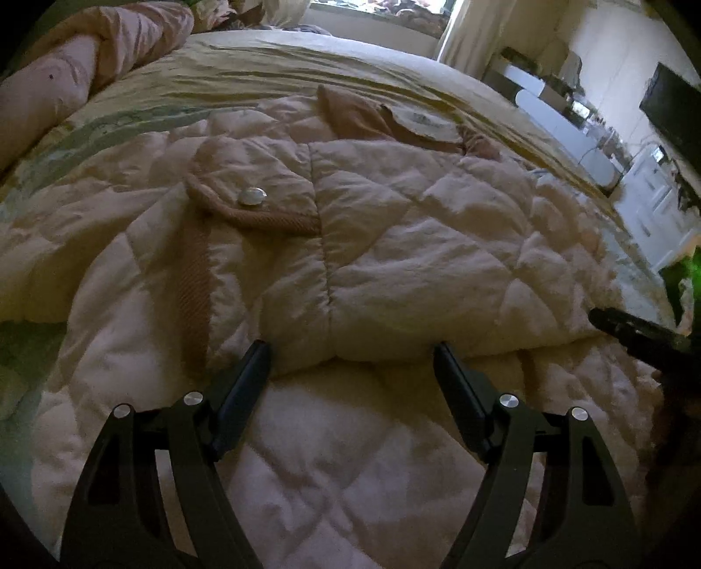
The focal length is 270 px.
the surface at (181,101) depth value: 0.301m
nearer to lens (the surface at (315,294) / the surface at (458,85)): the surface at (315,294)
depth reading for the surface at (248,436): 0.094m
depth at the surface at (196,134): 0.195m
the surface at (416,404) depth from viewpoint: 0.120m
depth to the surface at (468,382): 0.084m
